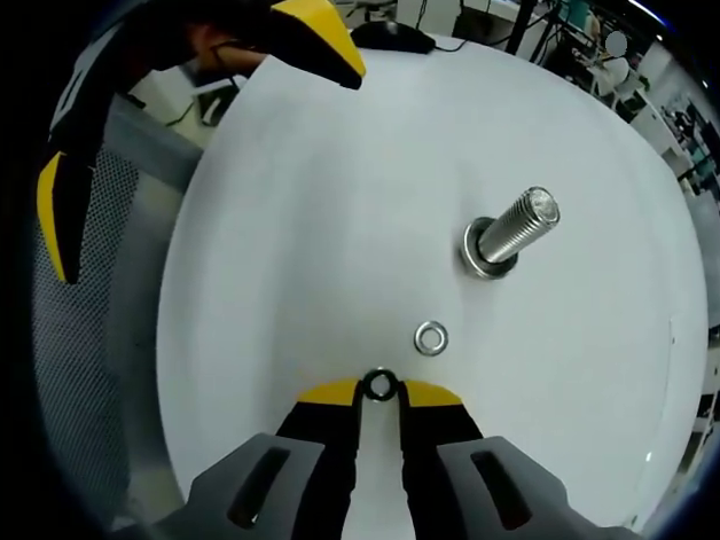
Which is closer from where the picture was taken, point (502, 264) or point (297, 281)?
point (502, 264)

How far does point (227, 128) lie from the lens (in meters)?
0.181

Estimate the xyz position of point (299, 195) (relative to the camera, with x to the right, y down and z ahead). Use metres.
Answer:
(-0.040, -0.050, 0.153)

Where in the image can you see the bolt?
(510, 236)

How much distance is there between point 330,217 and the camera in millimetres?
148

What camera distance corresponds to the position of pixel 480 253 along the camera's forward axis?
12.1cm

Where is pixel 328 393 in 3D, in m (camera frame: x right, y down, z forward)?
(-0.013, 0.050, 0.090)

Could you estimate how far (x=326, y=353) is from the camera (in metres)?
0.127

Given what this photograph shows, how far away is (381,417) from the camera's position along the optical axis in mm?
116

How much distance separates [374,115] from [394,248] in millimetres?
120

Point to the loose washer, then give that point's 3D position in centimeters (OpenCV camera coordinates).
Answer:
[430,335], at (3.9, 3.6, 12.7)

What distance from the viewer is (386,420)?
4.54 inches

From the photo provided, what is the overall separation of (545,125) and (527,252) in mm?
176

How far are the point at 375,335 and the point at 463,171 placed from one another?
0.128m

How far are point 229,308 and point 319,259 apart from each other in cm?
6.5

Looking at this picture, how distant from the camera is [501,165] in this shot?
0.510ft

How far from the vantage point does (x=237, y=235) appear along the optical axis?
0.148 meters

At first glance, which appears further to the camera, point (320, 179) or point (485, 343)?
point (320, 179)
